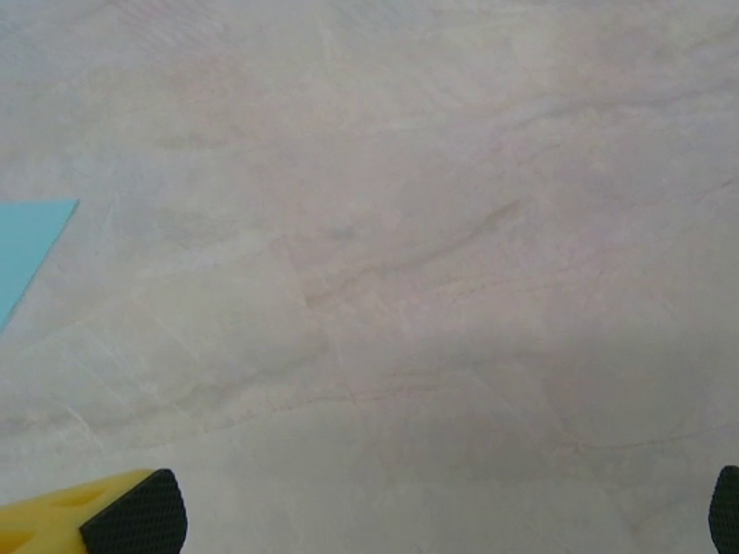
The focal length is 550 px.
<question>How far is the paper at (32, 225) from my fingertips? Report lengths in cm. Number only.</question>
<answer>27.4</answer>
